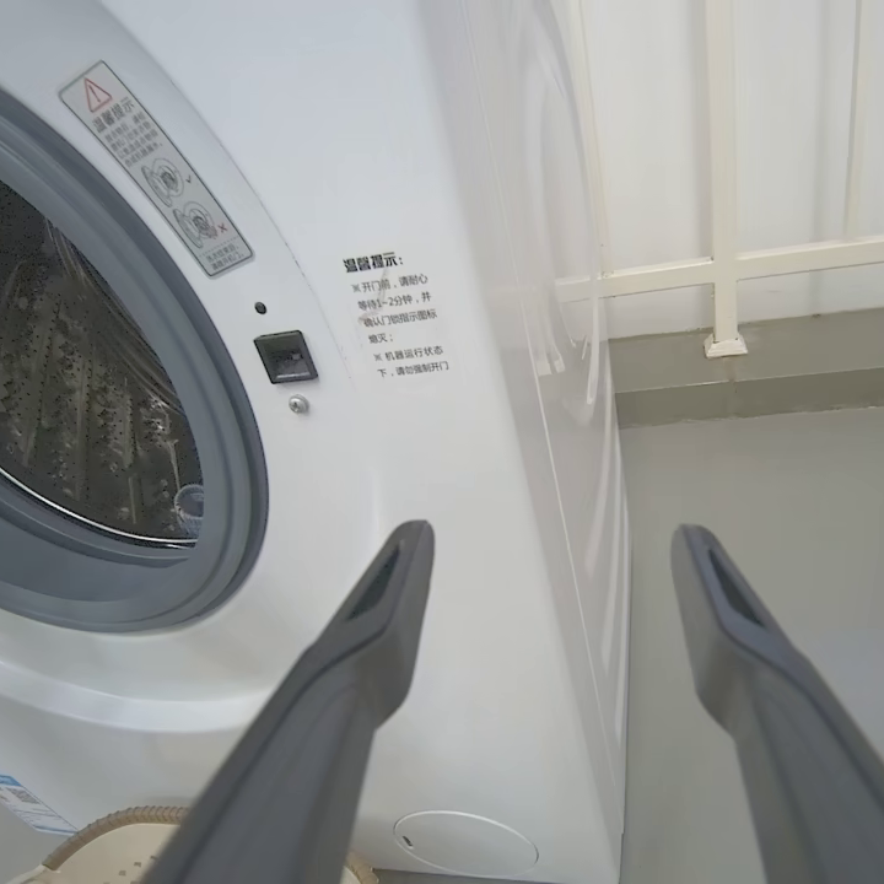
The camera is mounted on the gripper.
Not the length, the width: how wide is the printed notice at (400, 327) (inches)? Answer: About 1.3 in.
